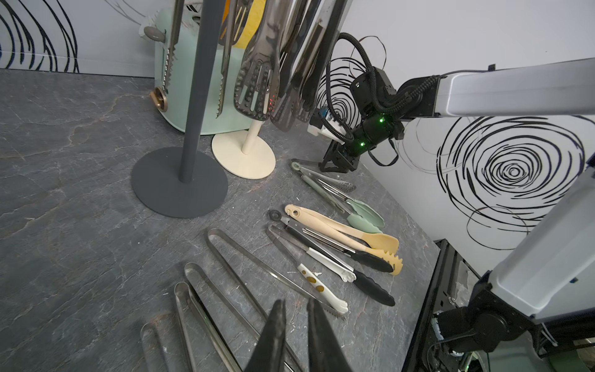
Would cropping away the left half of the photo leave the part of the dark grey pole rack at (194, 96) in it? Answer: no
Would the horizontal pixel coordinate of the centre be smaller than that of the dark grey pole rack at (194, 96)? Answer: no
